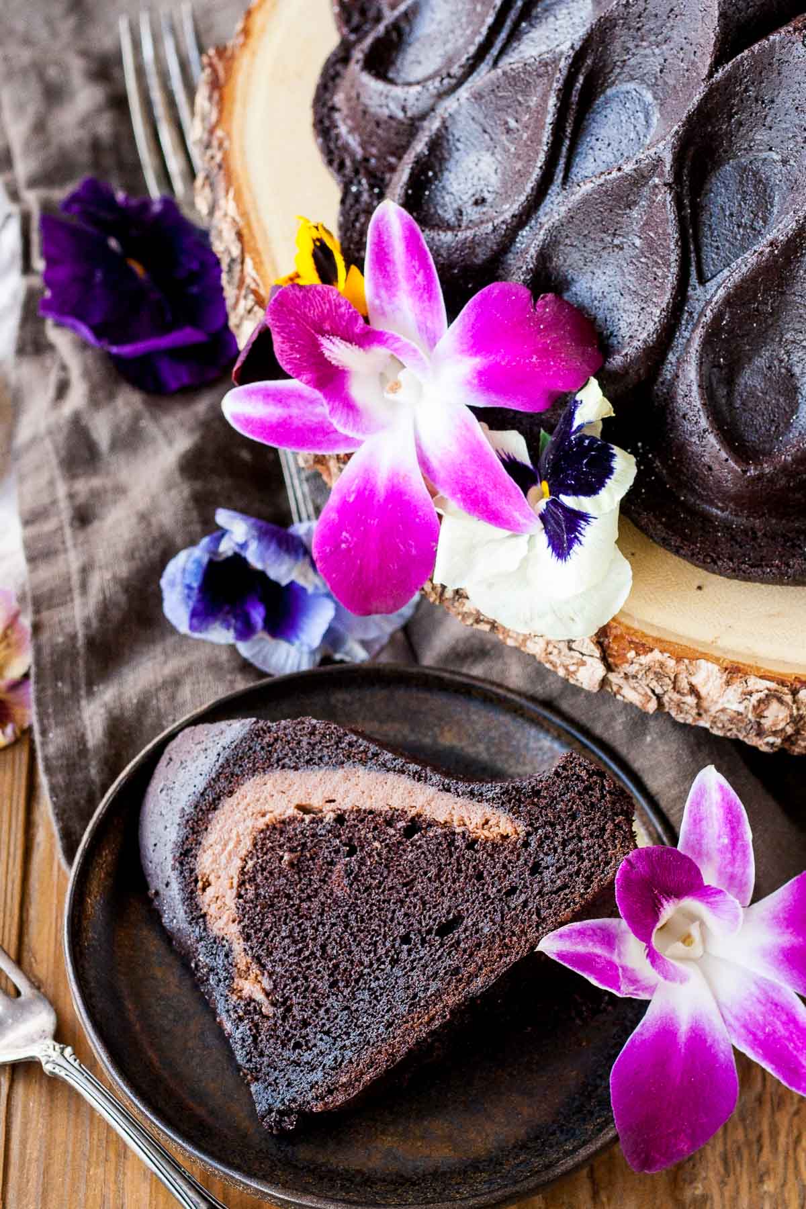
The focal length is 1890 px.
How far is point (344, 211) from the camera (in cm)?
44.4
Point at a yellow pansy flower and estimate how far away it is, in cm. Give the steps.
Location: (324, 264)
Opposite edges: (297, 215), (365, 314)
Apparent size = sqrt((365 - 297)**2 + (314 - 215)**2) = 120 px
Physical size ~ 2.6 cm
Distance = focal length * physical size / apparent size = 1890 * 2.6 / 120 = 41.0 cm
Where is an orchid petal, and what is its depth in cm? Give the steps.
Location: (673, 1077)
Opposite edges: (651, 1169), (697, 971)
Apparent size = sqrt((697 - 651)**2 + (1169 - 971)**2) = 203 px
Physical size ~ 4.1 cm
Distance = focal length * physical size / apparent size = 1890 * 4.1 / 203 = 38.2 cm
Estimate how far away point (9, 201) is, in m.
0.541
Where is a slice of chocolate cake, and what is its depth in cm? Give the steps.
Location: (358, 892)
Opposite edges: (162, 918), (630, 849)
Apparent size = sqrt((630 - 162)**2 + (918 - 849)**2) = 473 px
Physical size ~ 10.2 cm
Distance = focal length * physical size / apparent size = 1890 * 10.2 / 473 = 40.8 cm
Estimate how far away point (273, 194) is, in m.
0.457
